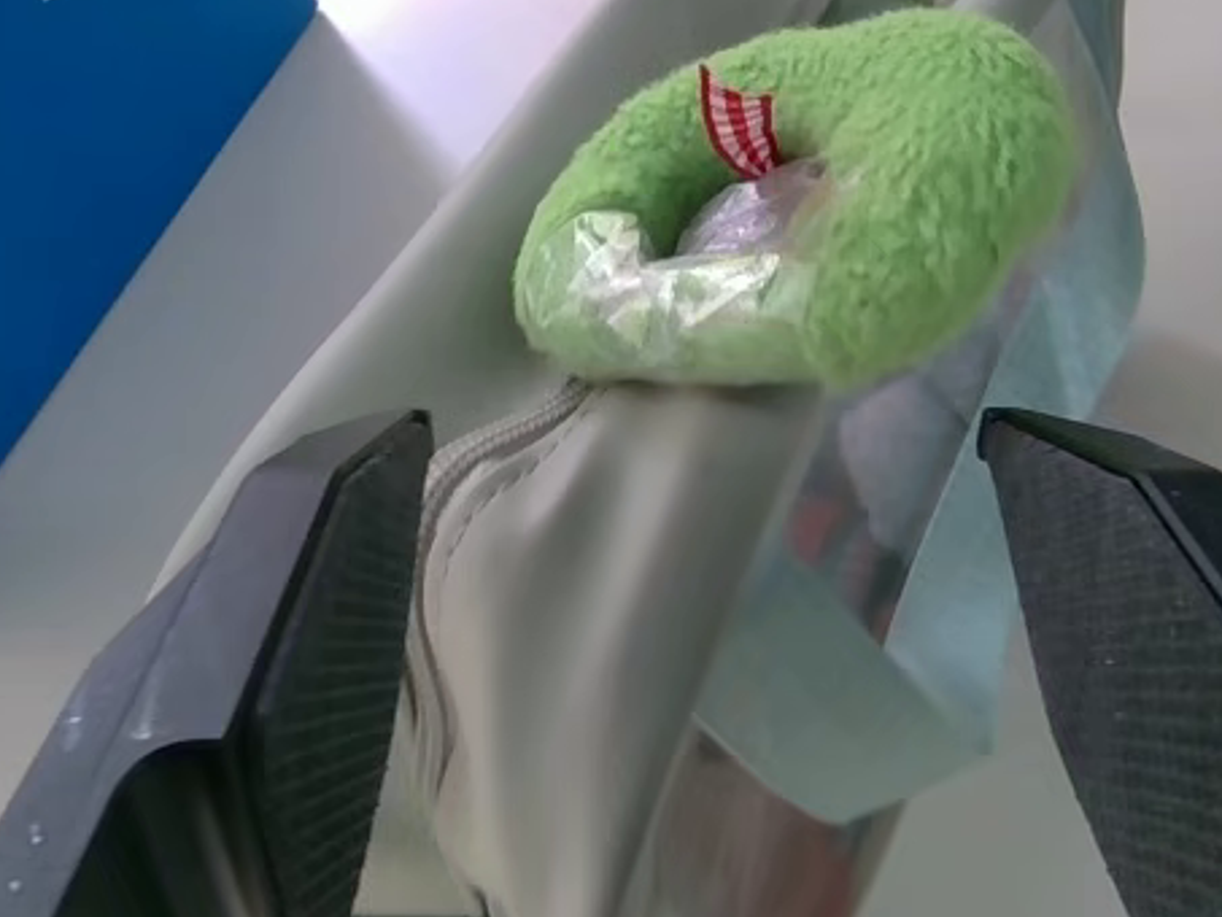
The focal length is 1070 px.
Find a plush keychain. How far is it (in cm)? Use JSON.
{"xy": [894, 152], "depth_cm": 10.3}
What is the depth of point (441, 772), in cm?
12.7
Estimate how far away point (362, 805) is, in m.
0.077
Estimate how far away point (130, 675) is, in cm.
6.3
